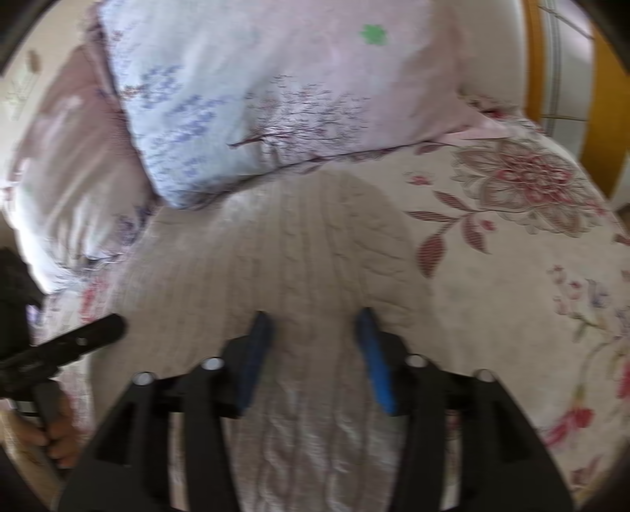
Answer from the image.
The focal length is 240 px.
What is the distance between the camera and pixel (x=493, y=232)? ~6.0 inches
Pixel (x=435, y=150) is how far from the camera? ~9.0 inches
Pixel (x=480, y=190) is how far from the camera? ~7.1 inches
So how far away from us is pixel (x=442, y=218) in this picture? ~6.9 inches
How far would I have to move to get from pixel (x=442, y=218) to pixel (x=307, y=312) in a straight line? ~5.3 inches
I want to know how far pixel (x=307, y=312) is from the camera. ~4.8 inches
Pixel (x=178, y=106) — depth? ~7.3 inches
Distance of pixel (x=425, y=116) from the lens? ~8.0 inches
